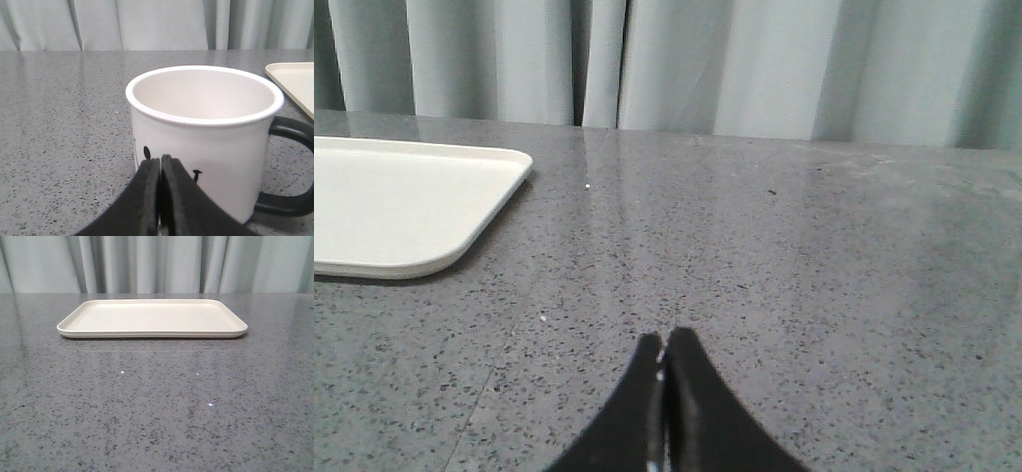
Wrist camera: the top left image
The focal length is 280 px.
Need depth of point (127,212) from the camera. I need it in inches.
3.0 inches.
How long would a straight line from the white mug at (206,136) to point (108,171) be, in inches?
5.1 inches.
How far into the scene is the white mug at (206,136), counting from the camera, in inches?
5.5 inches.
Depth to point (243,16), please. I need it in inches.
24.2 inches.
